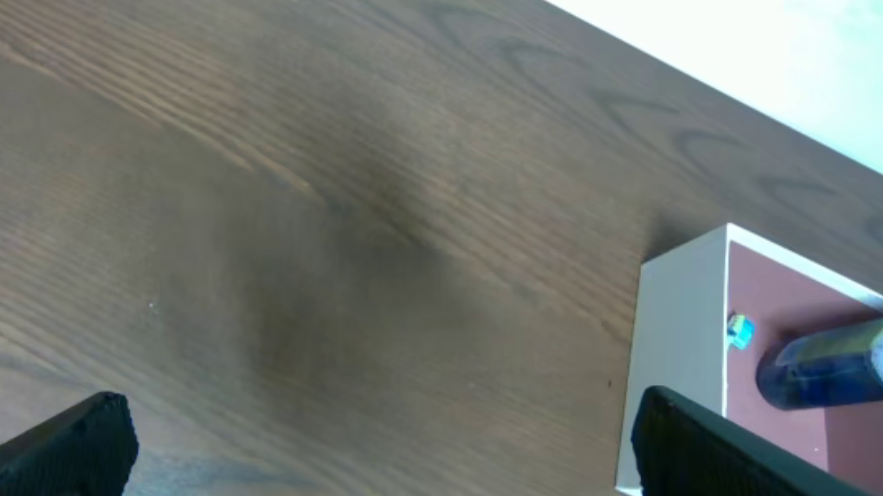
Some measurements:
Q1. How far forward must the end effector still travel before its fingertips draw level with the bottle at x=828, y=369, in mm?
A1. 218 mm.

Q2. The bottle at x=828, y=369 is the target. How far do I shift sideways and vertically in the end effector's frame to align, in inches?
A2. Right by 12.7 in and down by 7.0 in.

